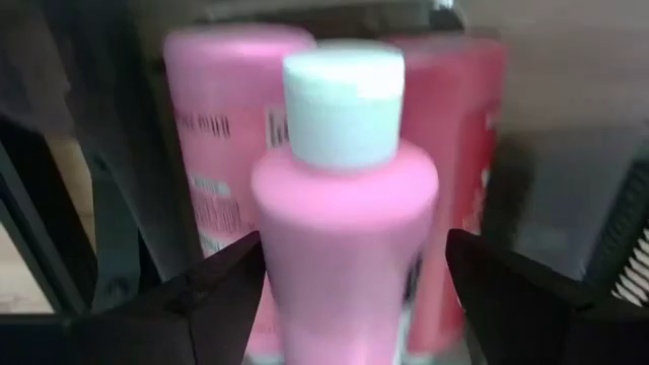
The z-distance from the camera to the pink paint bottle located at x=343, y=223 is 2.7 inches.
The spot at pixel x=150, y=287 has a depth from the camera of 5.6 inches.
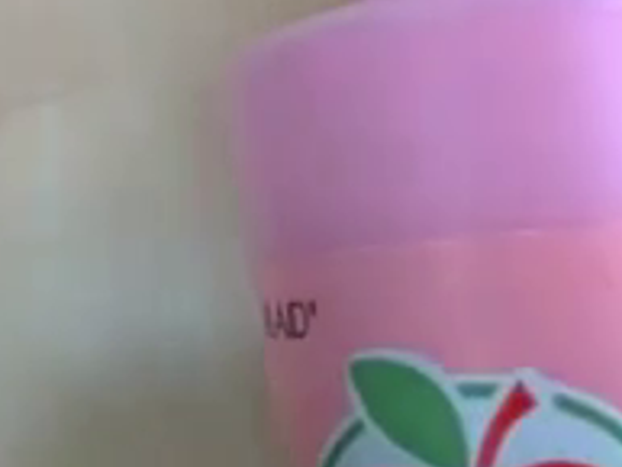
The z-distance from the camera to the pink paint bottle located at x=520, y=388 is 2.8 inches.
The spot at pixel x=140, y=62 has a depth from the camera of 5.3 inches.
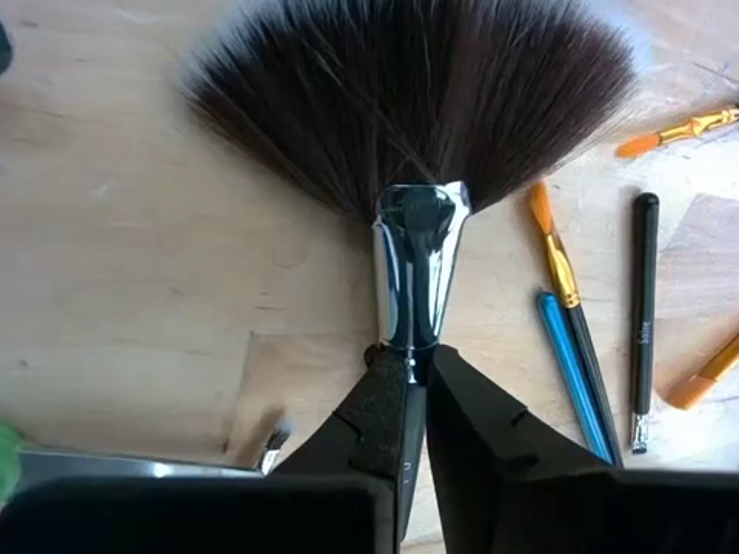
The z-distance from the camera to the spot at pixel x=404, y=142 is 3.5 inches.
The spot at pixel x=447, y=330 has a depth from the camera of 4.9 inches.
